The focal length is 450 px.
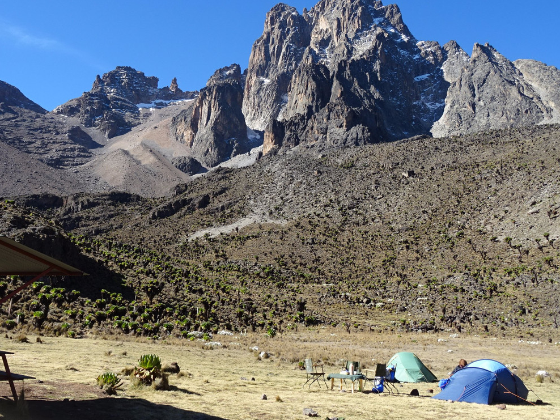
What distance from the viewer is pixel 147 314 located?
113ft

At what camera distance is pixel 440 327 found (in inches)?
1764

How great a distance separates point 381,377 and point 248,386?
16.6 feet

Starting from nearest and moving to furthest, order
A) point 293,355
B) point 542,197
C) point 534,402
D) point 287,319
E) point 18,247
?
point 18,247 < point 534,402 < point 293,355 < point 287,319 < point 542,197

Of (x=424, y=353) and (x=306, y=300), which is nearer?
(x=424, y=353)

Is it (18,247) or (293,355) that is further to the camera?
(293,355)

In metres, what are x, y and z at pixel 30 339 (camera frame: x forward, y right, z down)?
(21.33, -11.74, 6.12)

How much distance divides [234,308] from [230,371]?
29.2 meters

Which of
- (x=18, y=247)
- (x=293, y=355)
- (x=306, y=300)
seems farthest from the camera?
(x=306, y=300)

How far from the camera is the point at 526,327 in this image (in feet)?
140

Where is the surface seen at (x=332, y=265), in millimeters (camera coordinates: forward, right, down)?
(71620, 8273, 8783)

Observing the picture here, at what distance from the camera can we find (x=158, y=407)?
11753 mm

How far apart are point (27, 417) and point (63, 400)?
172cm

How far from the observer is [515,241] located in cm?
6279

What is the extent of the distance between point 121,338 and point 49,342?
5335mm

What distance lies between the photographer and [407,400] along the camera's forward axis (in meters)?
15.5

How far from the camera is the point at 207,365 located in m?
20.7

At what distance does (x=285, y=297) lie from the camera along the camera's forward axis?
57.9 metres

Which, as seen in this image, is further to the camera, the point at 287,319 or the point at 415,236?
the point at 415,236

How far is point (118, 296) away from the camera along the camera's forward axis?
37.6 m

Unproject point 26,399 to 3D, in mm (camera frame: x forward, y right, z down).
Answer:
(10787, -6028, 4511)

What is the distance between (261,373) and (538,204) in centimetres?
6225

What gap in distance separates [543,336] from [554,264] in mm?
17979
